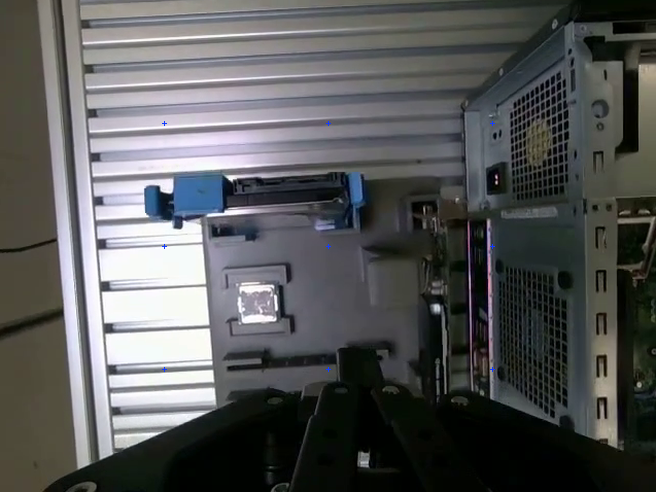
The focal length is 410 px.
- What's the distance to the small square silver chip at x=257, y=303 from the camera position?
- The camera is separated from the small square silver chip at x=257, y=303 by 14.0 inches.
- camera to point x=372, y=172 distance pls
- Point x=372, y=172 has a depth from the camera of 14.6 inches.
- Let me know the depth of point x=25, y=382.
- Point x=25, y=382 appears at a camera distance of 46.0 inches.
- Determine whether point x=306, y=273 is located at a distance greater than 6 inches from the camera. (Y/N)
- Y.
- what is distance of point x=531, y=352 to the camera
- Point x=531, y=352 is at a depth of 10.2 inches.
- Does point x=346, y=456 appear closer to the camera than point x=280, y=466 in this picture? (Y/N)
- Y.
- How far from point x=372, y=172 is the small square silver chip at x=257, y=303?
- Measured in 3D, the distance from the small square silver chip at x=257, y=303 to point x=372, y=172 is 6.1 inches.
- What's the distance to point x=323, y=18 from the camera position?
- From the lens, point x=323, y=18 is about 14.4 inches away.
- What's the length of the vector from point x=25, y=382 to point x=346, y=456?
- The direct distance between point x=25, y=382 and point x=346, y=456 works out to 57.1 inches.
